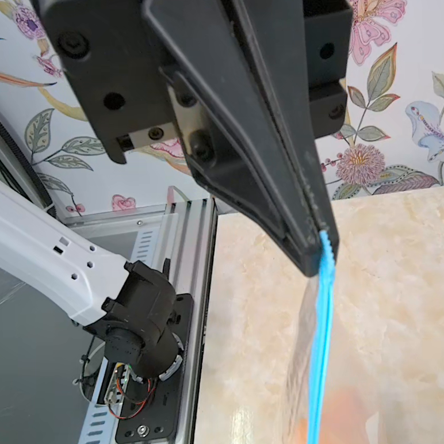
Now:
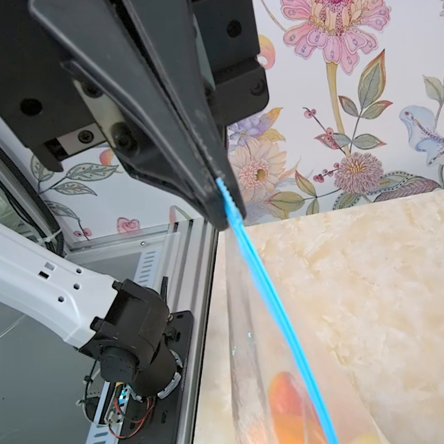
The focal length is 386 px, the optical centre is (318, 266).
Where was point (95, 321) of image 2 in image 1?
[106, 301]
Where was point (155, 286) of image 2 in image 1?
[158, 268]
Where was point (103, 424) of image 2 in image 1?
[102, 404]
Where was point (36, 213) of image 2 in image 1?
[28, 184]
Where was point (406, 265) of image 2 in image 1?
[406, 259]
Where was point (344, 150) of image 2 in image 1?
[348, 141]
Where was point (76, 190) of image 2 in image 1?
[72, 163]
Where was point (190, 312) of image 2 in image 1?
[190, 295]
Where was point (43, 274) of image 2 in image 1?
[57, 249]
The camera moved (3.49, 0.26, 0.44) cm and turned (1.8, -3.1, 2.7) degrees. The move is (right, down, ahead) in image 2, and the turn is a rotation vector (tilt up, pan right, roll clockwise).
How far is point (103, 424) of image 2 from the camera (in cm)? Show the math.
In image 1: (102, 404)
Lens distortion: small, but non-square pixels can throw off triangulation
Depth by eye ~ 49.6 cm
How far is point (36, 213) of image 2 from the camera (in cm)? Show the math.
In image 1: (28, 184)
Lens distortion: small, but non-square pixels can throw off triangulation
Depth by eye ~ 67.7 cm
